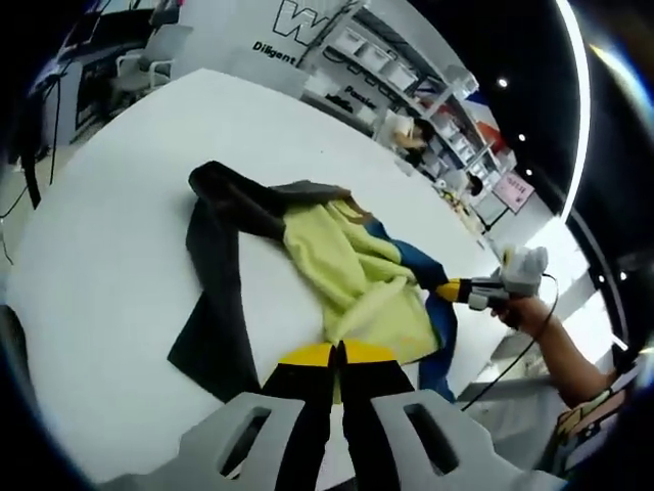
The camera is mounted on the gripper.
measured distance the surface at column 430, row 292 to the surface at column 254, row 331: 28.4 cm
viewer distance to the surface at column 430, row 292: 33.0 cm
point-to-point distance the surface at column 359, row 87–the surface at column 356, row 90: 6.1 cm
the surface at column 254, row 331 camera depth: 16.4 cm
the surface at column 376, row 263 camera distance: 27.0 cm
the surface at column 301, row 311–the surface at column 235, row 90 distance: 72.6 cm
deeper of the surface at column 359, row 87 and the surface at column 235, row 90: the surface at column 359, row 87
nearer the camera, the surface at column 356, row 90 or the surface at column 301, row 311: the surface at column 301, row 311
